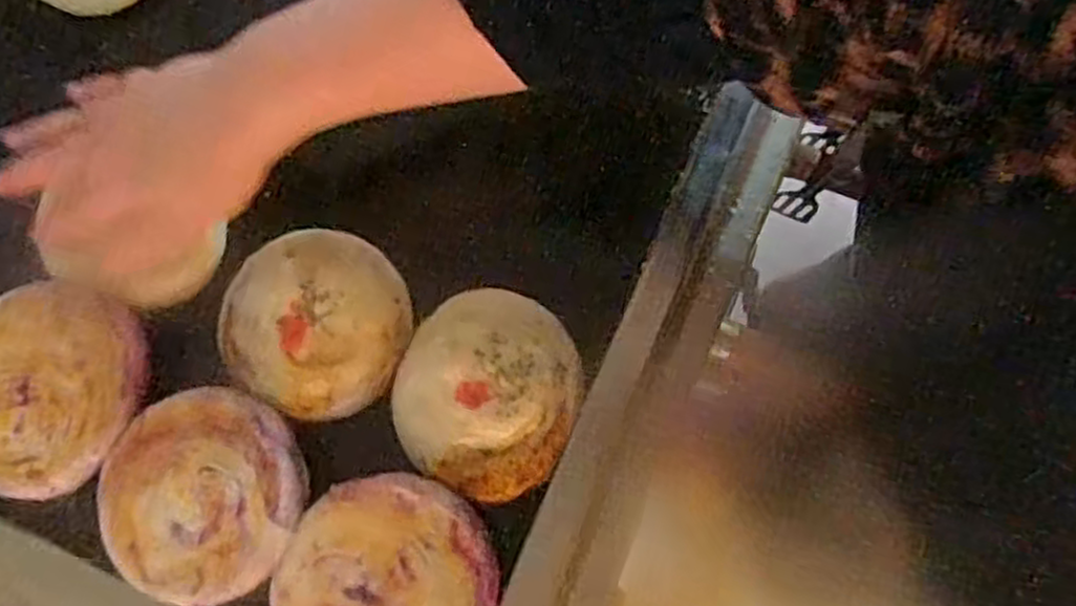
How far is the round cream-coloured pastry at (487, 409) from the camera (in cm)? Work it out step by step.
Opposite edges: (487, 288), (487, 503)
True size ~ 11.2 cm
Apparent size = 503 - 288 = 215 px
Focal length ~ 780 px
Depth = focal length * true size / apparent size = 780 * 11.2 / 215 = 40.6 cm
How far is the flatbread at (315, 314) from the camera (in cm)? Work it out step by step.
Opposite edges: (216, 324), (413, 324)
True size ~ 10.4 cm
Apparent size = 413 - 216 = 197 px
Depth = focal length * true size / apparent size = 780 * 10.4 / 197 = 41.2 cm
